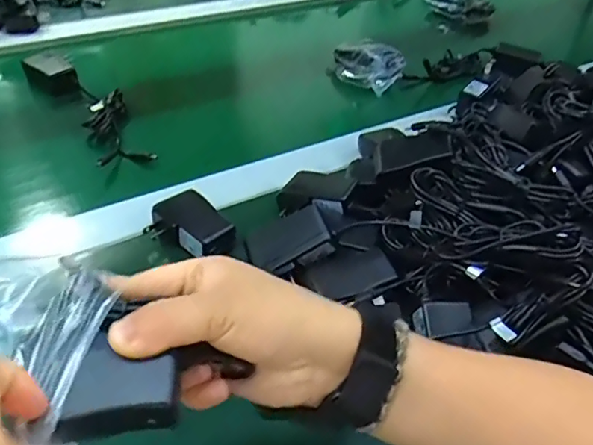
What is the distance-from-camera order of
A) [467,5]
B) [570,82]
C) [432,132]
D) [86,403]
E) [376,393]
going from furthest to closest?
[467,5] > [570,82] > [432,132] > [376,393] > [86,403]

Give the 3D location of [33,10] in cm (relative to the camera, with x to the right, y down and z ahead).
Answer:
(-38.4, -31.0, 78.9)

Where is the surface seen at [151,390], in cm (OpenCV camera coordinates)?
(-6.1, 7.1, 22.7)

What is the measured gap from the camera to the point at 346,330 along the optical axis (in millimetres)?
266

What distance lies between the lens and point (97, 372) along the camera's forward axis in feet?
0.748

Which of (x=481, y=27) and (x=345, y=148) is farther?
(x=481, y=27)

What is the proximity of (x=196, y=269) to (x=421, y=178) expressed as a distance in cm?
22.9

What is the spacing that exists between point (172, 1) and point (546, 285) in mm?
898

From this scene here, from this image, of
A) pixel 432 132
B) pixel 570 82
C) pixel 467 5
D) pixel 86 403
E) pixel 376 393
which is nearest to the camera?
pixel 86 403

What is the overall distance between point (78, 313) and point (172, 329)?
46 millimetres

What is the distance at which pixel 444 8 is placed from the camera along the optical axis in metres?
0.998

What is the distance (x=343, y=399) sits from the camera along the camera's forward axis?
26.3cm

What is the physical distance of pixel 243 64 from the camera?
2.629 m

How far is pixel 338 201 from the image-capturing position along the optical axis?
0.481 m

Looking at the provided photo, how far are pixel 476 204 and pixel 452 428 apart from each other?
192 millimetres

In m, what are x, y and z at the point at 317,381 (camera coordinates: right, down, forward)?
(0.010, 0.076, 0.258)

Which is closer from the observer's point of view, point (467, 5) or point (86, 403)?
point (86, 403)

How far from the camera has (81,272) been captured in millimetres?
255

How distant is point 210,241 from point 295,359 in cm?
21.7

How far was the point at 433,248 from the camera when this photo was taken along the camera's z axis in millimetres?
419

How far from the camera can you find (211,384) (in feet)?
0.858

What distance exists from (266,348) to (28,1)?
2.473 ft

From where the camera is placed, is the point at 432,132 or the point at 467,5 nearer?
the point at 432,132
